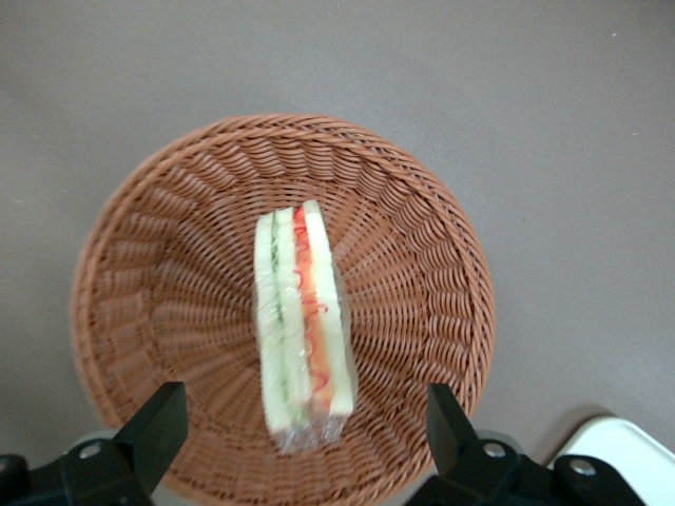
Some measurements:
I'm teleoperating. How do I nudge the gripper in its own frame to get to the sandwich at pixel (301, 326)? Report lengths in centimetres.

1.0 centimetres left, 0.1 centimetres up and 7.5 centimetres forward, relative to the hand.

